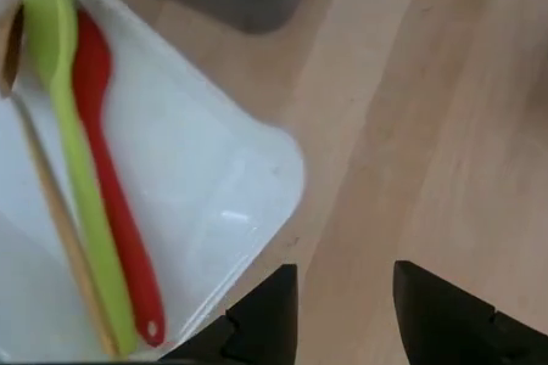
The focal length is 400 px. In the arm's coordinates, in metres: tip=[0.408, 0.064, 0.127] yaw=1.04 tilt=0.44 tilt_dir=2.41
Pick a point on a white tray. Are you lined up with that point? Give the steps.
White tray: at (218, 191)
Where the gripper would land: (304, 257)
Gap right in the image: about -0.052 m
Gap up in the image: about 0.039 m
Image right, in the arm's axes = (cos(yaw), sin(yaw)) = (cos(1.04), sin(1.04)) = (0.506, 0.862)
Image up, in the arm's axes = (-sin(yaw), cos(yaw)) = (-0.862, 0.506)
Move = gap right * image right + gap up * image up = -0.052 * (0.506, 0.862) + 0.039 * (-0.862, 0.506) = (-0.060, -0.025) m
Goal = tip + move = (0.408, 0.064) + (-0.060, -0.025) = (0.348, 0.039) m
Distance to move = sqrt((-0.060)^2 + (-0.025)^2) = 0.065 m
Lined up (within 0.02 m)? 0.065 >= 0.02, so no
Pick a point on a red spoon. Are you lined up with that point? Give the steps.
Red spoon: at (115, 202)
Where the gripper would land: (304, 257)
Gap right in the image: about -0.102 m
Gap up in the image: about 0.030 m
Image right, in the arm's axes = (cos(yaw), sin(yaw)) = (cos(1.04), sin(1.04)) = (0.506, 0.862)
Image up, in the arm's axes = (-sin(yaw), cos(yaw)) = (-0.862, 0.506)
Move = gap right * image right + gap up * image up = -0.102 * (0.506, 0.862) + 0.030 * (-0.862, 0.506) = (-0.077, -0.073) m
Goal = tip + move = (0.408, 0.064) + (-0.077, -0.073) = (0.331, -0.009) m
Distance to move = sqrt((-0.077)^2 + (-0.073)^2) = 0.106 m
Lined up (within 0.02 m)? 0.106 >= 0.02, so no
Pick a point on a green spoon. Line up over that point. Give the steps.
Green spoon: at (72, 155)
Where the gripper would land: (304, 257)
Gap right in the image: about -0.118 m
Gap up in the image: about 0.053 m
Image right, in the arm's axes = (cos(yaw), sin(yaw)) = (cos(1.04), sin(1.04)) = (0.506, 0.862)
Image up, in the arm's axes = (-sin(yaw), cos(yaw)) = (-0.862, 0.506)
Move = gap right * image right + gap up * image up = -0.118 * (0.506, 0.862) + 0.053 * (-0.862, 0.506) = (-0.105, -0.075) m
Goal = tip + move = (0.408, 0.064) + (-0.105, -0.075) = (0.303, -0.011) m
Distance to move = sqrt((-0.105)^2 + (-0.075)^2) = 0.129 m
Lined up before the move (within 0.02 m)? 0.129 >= 0.02, so no
